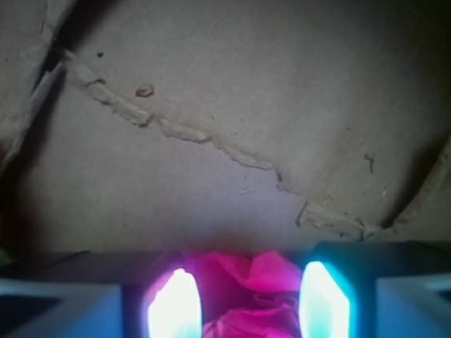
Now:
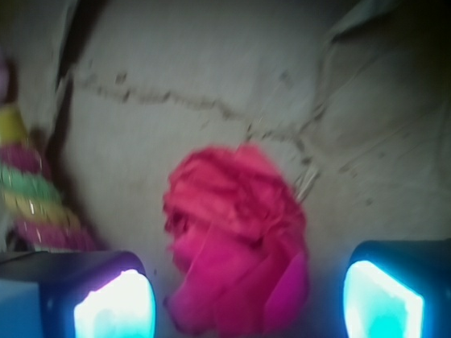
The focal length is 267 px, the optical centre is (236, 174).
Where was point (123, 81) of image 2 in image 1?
[147, 97]
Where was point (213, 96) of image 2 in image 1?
[271, 157]
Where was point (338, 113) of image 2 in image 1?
[421, 226]
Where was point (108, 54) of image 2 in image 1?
[133, 47]
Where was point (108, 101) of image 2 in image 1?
[116, 121]
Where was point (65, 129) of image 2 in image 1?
[39, 145]
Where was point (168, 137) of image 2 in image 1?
[194, 196]
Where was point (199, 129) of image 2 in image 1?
[239, 197]
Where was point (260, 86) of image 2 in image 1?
[336, 160]
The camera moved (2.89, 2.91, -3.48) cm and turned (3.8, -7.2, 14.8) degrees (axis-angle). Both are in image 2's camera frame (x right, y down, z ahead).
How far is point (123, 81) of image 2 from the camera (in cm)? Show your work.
Match in image 1: (147, 97)
Lens distortion: small
With the camera's turn undone = (147, 97) rotated by (-3.8, 7.2, -14.8) degrees = (170, 138)
Shift in y = 138 - 81 = 57 px
Pixels from centre = 138 - 174 = -36 px
Depth = (focal length * move down - pixels from centre * move ahead) / shift = (267 * 2.91 - (-36) * (-3.48)) / 57 = (776.97 - 125.28) / 57 = 651.69 / 57 = 11.4 cm
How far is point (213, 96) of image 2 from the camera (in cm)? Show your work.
Match in image 1: (271, 157)
Lens distortion: small
With the camera's turn undone = (271, 157) rotated by (-3.8, 7.2, -14.8) degrees = (302, 161)
Shift in x = 302 - 213 = 89 px
Pixels from centre = 302 - 236 = 66 px
Depth = (focal length * move right - pixels from centre * move ahead) / shift = (267 * 2.89 - 66 * (-3.48)) / 89 = (771.63 - (-229.68)) / 89 = 1001.31 / 89 = 11.3 cm
